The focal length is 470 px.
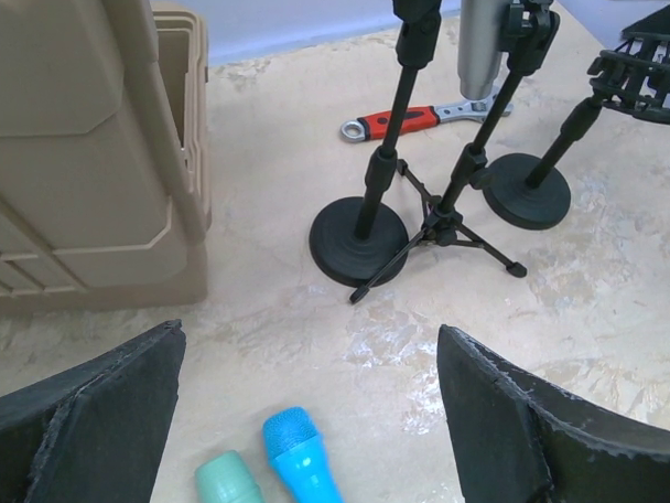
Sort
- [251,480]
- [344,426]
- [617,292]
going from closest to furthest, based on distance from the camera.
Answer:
1. [251,480]
2. [344,426]
3. [617,292]

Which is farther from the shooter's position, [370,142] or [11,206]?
[370,142]

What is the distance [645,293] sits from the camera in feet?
1.763

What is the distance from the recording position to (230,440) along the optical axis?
41.3 centimetres

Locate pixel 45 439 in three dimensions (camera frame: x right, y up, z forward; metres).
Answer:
(-0.045, -0.029, 0.073)

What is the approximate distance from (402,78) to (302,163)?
10.28 inches

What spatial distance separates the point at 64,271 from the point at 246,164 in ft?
1.149

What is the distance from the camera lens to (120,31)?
0.470 feet

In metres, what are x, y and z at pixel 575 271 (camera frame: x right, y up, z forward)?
(0.278, -0.024, 0.542)

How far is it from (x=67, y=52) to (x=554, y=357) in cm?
49.6

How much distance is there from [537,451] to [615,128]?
2.385ft

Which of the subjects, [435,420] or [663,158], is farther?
[663,158]

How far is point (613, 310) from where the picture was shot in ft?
1.711

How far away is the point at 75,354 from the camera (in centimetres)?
43.4

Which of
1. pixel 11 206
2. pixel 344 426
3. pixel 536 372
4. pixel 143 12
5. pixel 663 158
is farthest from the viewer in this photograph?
pixel 663 158

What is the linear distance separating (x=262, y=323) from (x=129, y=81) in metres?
0.334

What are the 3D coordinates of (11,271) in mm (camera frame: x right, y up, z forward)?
(-155, -10, 225)

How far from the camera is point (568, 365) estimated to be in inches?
19.04

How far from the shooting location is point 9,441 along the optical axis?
0.065 m

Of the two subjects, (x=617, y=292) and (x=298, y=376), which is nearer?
(x=298, y=376)

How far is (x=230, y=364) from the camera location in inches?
17.58

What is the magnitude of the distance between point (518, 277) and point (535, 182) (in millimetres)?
122

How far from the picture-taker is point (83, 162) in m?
0.168
